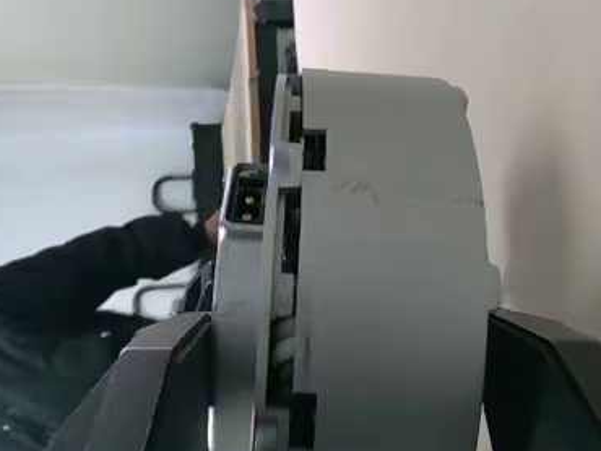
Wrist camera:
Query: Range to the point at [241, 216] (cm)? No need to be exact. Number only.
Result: 11
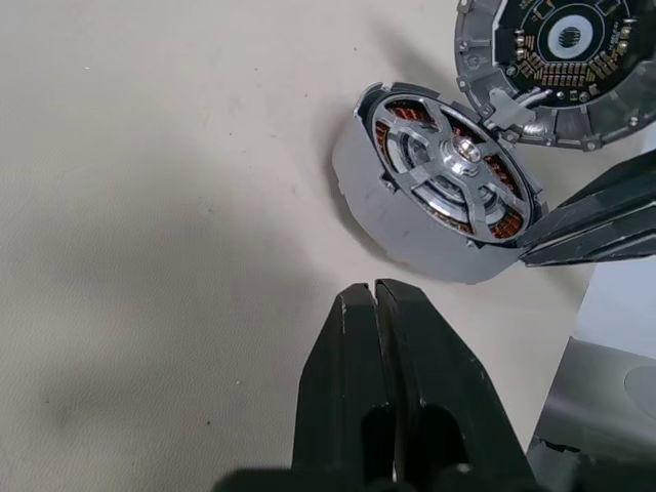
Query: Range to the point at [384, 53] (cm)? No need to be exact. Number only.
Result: 21
